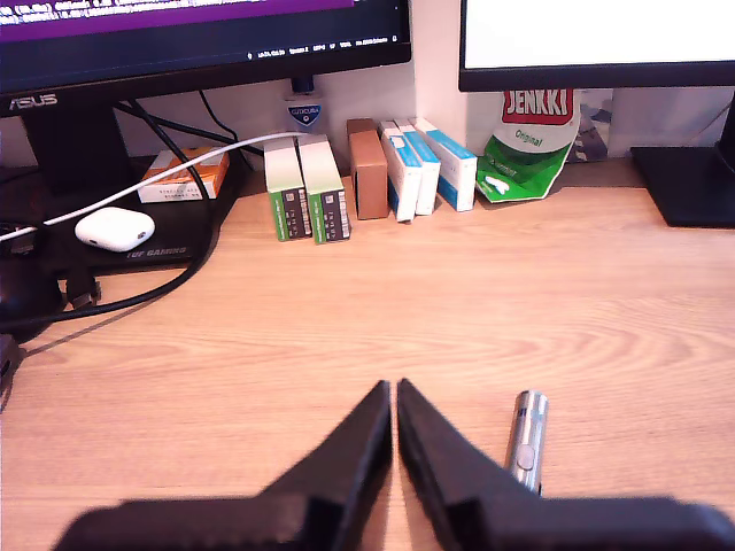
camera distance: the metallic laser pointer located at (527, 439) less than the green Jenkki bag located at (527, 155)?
yes
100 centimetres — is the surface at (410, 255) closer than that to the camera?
yes
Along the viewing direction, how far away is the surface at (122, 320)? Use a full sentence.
The surface at (122, 320) sits 37.8 centimetres from the camera.
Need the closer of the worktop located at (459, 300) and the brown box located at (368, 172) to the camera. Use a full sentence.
In the depth comparison of the worktop located at (459, 300) and the brown box located at (368, 172), the closer one is the worktop.
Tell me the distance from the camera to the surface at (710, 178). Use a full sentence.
The depth of the surface at (710, 178) is 50.2 centimetres.
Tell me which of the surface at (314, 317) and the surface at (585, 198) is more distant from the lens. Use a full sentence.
Comparing how far the surface at (314, 317) and the surface at (585, 198) are from the camera, the farther is the surface at (585, 198).
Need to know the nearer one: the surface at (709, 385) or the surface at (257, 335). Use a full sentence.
Of the surface at (709, 385) and the surface at (257, 335), the lower depth value goes to the surface at (709, 385).
